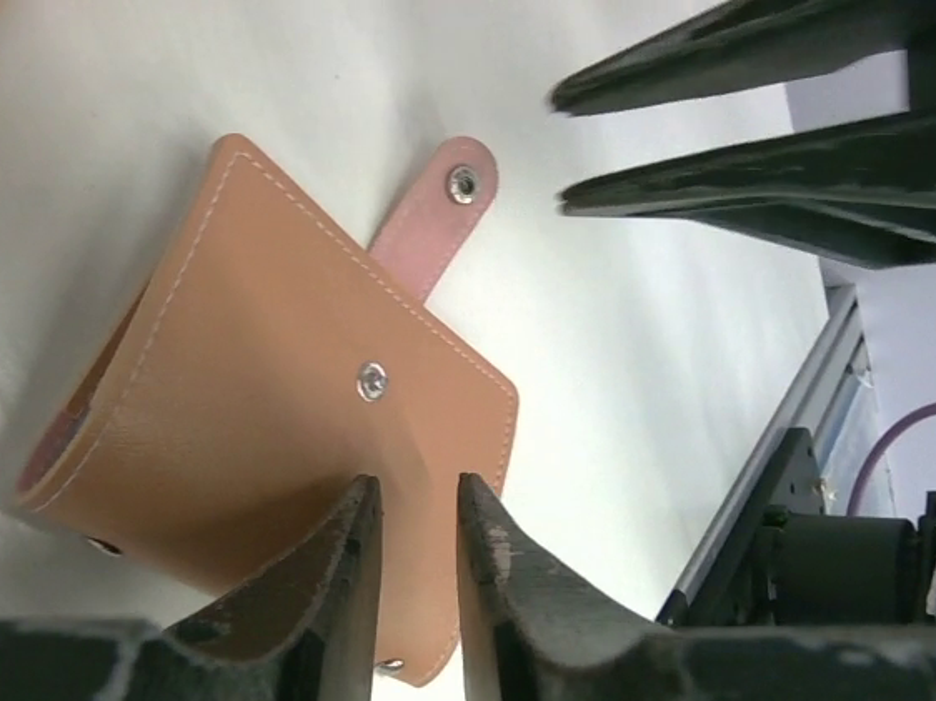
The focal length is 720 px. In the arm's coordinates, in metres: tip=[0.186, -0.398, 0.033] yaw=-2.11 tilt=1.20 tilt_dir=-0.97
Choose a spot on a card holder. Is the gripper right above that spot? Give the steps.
Card holder: at (280, 382)
Where the gripper would land: (333, 493)
Offset right in the image ≈ -0.028 m
Offset up in the image ≈ 0.021 m
Image right, in the arm's axes = (cos(yaw), sin(yaw)) = (cos(-2.11), sin(-2.11)) = (-0.513, -0.858)
Image up, in the arm's axes = (-sin(yaw), cos(yaw)) = (0.858, -0.513)
Move = offset right × image right + offset up × image up = -0.028 × (-0.513, -0.858) + 0.021 × (0.858, -0.513) = (0.032, 0.013) m
New position = tip + move = (0.186, -0.398) + (0.032, 0.013) = (0.218, -0.385) m
Distance to move = √(0.032² + 0.013²) = 0.035 m
Lined up (within 0.02 m)? 0.035 ≥ 0.02, so no
